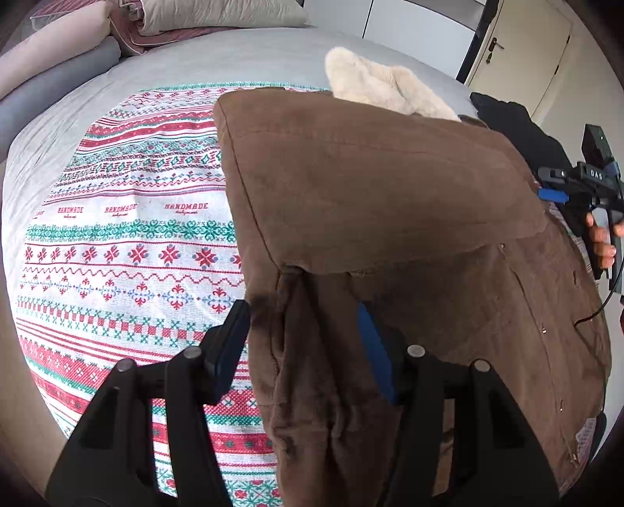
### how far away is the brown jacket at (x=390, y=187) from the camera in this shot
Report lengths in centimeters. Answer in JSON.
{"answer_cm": 16.5}

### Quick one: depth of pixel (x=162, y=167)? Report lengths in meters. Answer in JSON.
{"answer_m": 0.203}

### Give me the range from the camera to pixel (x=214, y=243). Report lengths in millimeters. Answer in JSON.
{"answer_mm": 165}

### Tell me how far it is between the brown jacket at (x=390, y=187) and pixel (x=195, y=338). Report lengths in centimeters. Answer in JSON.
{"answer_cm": 16.7}

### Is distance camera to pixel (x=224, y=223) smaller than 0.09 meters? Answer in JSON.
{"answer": false}

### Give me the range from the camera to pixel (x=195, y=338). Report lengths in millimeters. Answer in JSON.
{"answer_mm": 127}

